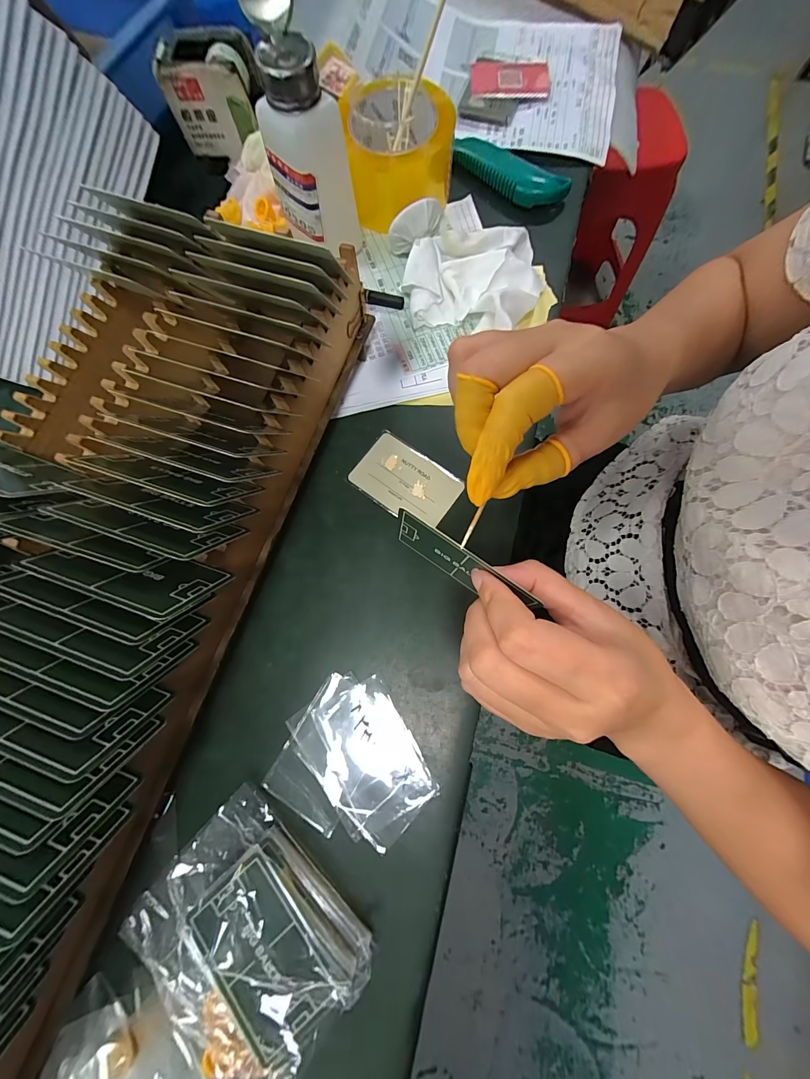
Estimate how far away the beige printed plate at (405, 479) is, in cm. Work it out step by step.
Opposite edges: (364, 455), (447, 513)
True size ≈ 8.3 cm
Apparent size = √((447 − 364)² + (513 − 455)²) = 101 px
Focal length ≈ 350 px
Distance from the camera = focal length × true size ÷ apparent size = 350 × 8.3 ÷ 101 = 28.8 cm
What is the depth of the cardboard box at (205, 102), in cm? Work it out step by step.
Opposite edges: (205, 26), (205, 157)
True size ≈ 12.5 cm
Apparent size = 157 − 26 = 131 px
Distance from the camera = focal length × true size ÷ apparent size = 350 × 12.5 ÷ 131 = 33.4 cm
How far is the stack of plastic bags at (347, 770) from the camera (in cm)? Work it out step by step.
Opposite edges: (295, 714), (417, 815)
True size ≈ 10.8 cm
Apparent size = √((417 − 295)² + (815 − 714)²) = 158 px
Distance from the camera = focal length × true size ÷ apparent size = 350 × 10.8 ÷ 158 = 23.9 cm
